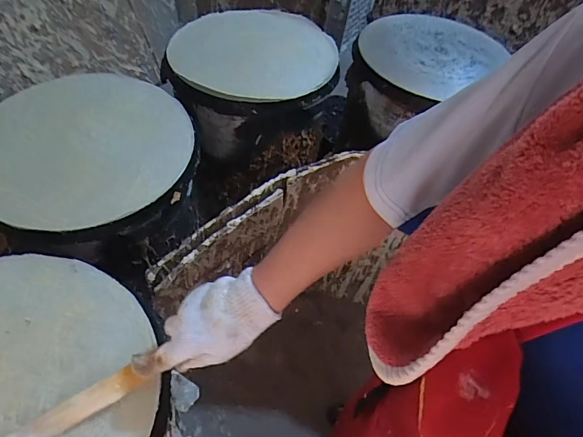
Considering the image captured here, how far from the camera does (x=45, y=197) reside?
25.26 inches

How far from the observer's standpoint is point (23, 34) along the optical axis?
1.231 meters

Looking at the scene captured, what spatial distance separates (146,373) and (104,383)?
0.053 metres

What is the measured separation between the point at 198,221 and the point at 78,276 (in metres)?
0.404

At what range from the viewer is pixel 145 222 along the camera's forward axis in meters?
0.665

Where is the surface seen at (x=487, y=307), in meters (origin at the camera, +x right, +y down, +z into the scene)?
(0.096, 0.044, 0.205)

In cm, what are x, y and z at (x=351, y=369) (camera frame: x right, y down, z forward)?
(21.2, 53.9, 145.2)

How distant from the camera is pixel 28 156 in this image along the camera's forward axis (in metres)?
0.681

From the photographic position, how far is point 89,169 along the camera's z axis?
670mm

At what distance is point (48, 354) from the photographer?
490mm

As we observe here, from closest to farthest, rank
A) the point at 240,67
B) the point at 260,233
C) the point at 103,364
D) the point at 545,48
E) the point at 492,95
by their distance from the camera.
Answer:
the point at 545,48 → the point at 492,95 → the point at 103,364 → the point at 260,233 → the point at 240,67

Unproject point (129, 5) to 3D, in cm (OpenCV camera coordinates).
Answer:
(-56.6, -73.9, 140.6)

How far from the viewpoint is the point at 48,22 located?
1.254m

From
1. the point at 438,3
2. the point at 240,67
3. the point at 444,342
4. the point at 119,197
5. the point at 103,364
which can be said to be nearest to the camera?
the point at 444,342

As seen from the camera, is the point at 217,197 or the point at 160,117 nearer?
the point at 160,117

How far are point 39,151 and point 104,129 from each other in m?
0.117

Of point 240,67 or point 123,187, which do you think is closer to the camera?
point 123,187

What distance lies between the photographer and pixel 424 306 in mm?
265

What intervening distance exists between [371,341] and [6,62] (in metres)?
1.431

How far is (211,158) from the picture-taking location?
3.301 feet

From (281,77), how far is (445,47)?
40.8 centimetres

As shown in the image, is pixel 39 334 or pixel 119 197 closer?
pixel 39 334

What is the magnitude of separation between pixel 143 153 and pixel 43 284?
27.9cm
